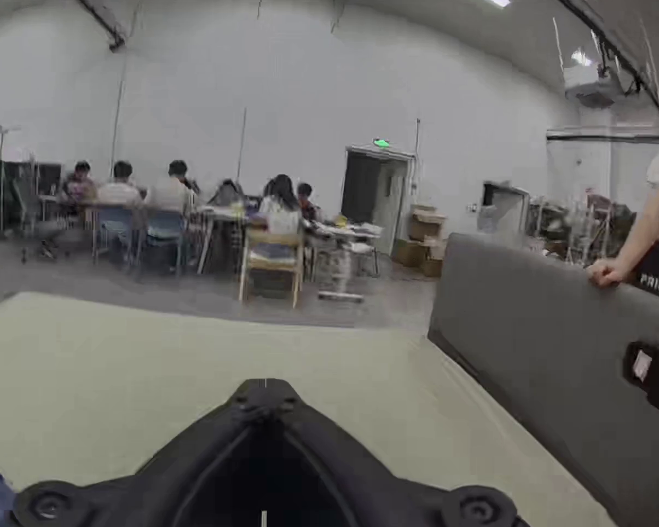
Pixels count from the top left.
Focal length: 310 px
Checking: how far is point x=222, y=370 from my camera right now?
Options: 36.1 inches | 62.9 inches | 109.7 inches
36.1 inches
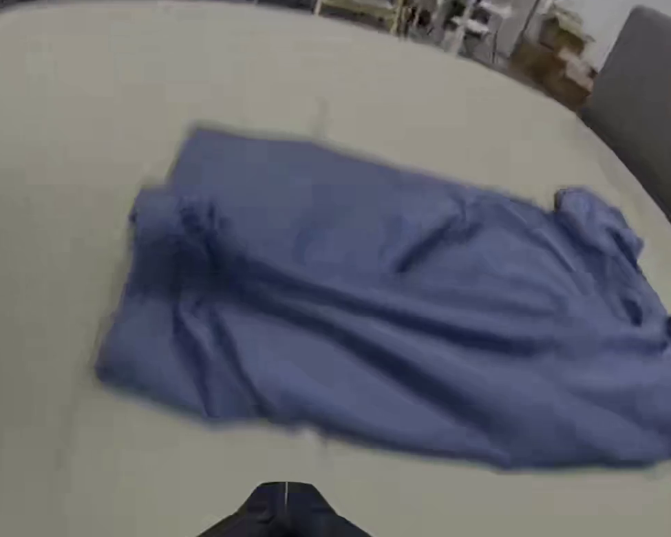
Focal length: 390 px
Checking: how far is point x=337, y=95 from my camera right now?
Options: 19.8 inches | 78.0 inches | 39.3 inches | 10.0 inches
19.8 inches
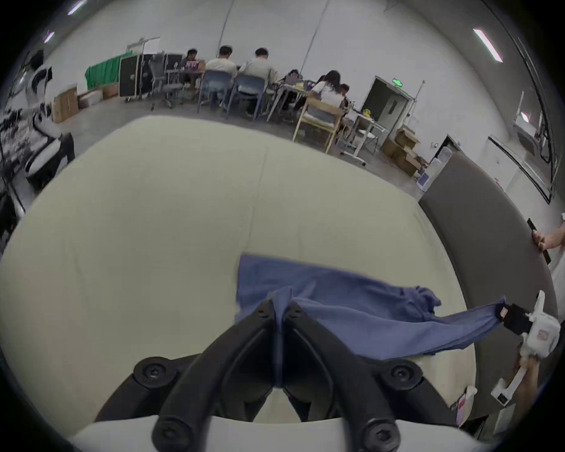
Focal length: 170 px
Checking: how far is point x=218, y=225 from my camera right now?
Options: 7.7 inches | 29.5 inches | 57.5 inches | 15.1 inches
15.1 inches
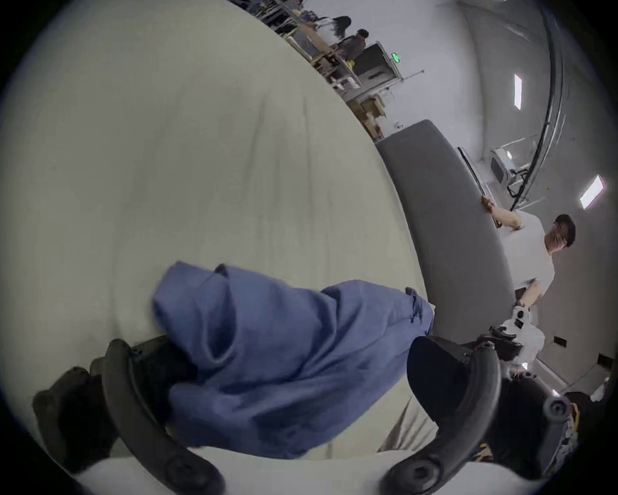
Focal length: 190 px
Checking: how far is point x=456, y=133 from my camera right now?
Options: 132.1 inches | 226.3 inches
226.3 inches
